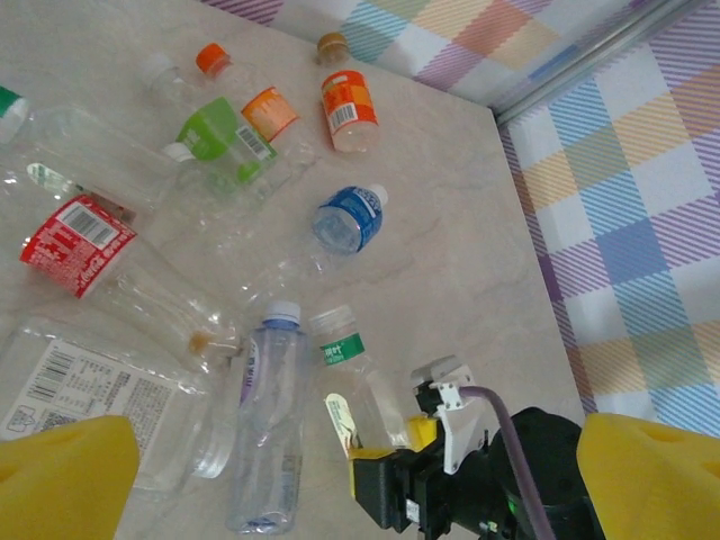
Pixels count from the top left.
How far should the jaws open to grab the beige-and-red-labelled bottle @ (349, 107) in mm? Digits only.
55
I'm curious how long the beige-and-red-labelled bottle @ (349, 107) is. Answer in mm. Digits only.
158
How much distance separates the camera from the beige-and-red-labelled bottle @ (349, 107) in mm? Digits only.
511
